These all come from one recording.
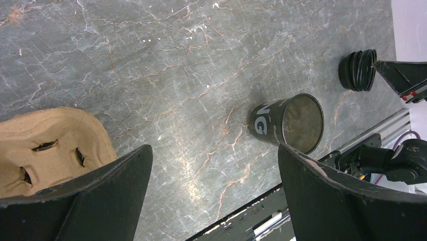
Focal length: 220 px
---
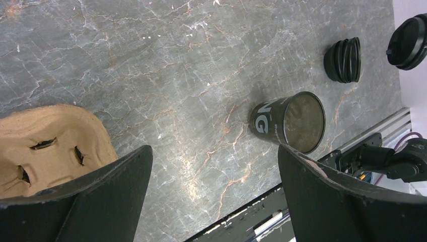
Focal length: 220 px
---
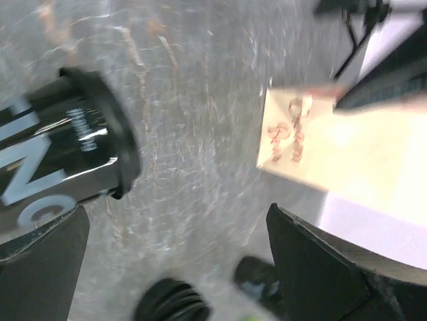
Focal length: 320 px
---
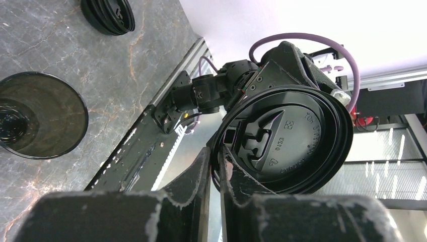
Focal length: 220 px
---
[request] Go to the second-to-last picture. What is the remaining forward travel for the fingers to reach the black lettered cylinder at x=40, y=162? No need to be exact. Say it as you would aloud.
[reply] Twenty-seven millimetres.
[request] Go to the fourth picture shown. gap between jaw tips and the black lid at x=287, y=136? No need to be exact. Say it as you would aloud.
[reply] Fifty-two millimetres.
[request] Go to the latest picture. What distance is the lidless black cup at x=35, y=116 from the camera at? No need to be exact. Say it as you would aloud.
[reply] Two hundred seventy-nine millimetres.
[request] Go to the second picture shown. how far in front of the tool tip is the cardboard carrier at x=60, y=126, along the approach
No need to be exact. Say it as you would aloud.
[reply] Forty millimetres.
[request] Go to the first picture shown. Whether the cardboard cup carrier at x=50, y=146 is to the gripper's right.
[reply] No.
